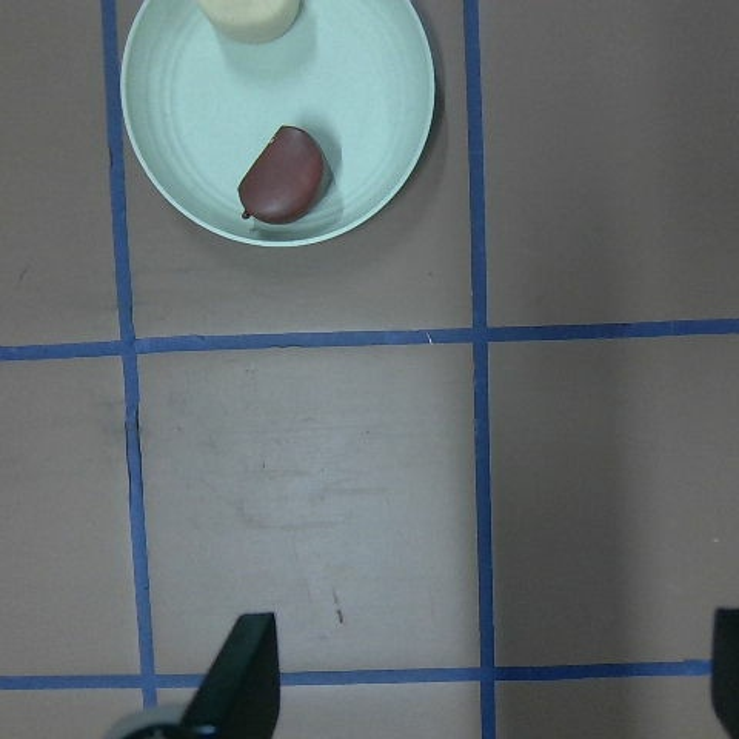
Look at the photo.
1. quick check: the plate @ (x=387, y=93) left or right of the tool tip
Left.
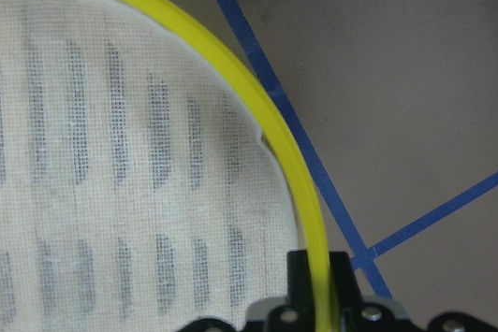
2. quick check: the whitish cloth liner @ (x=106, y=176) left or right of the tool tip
Left.
